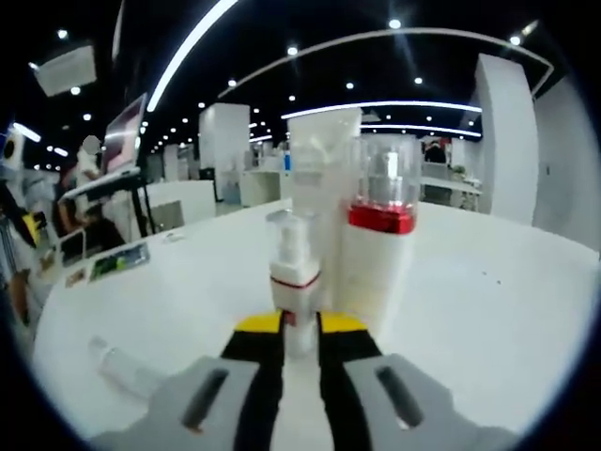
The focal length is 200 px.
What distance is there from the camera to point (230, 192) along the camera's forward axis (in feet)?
13.591

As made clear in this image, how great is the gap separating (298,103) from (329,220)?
18.558 ft

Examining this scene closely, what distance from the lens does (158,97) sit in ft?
7.980

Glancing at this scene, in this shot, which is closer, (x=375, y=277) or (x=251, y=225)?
(x=375, y=277)

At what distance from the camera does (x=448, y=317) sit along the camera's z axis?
0.502ft

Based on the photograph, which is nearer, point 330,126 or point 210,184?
point 330,126

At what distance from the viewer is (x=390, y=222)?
0.088 metres

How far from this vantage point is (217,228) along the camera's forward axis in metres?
0.466

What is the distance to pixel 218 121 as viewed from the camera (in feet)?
12.544

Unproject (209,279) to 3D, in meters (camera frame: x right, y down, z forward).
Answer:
(-0.131, 0.080, 0.253)

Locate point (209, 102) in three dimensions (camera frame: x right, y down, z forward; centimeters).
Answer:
(-226.4, -301.5, 383.2)

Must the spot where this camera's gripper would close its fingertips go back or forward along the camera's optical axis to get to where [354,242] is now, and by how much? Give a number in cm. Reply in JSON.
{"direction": "back", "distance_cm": 2.8}

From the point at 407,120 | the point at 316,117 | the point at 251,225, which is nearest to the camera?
the point at 316,117

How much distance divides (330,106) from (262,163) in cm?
283.7

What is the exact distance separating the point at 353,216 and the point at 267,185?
12.587 ft

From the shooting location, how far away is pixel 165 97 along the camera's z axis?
2.909m

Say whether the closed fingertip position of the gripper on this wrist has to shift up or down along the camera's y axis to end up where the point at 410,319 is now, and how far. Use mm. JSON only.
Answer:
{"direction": "down", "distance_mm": 45}

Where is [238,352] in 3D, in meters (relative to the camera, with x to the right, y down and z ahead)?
(-0.026, 0.054, 0.067)

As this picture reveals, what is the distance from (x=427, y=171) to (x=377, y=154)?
3.308 meters

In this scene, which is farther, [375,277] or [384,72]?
[384,72]

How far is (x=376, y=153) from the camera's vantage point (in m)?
0.094

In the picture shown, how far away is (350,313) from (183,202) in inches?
78.38

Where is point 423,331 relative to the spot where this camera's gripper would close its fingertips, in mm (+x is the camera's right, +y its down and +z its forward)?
(111, 51, 18)

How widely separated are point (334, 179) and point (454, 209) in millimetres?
794

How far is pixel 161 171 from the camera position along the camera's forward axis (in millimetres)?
4290

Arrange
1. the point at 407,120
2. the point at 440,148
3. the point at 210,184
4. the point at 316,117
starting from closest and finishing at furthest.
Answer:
the point at 316,117 → the point at 210,184 → the point at 440,148 → the point at 407,120

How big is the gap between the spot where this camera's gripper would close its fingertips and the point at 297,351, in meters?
0.050
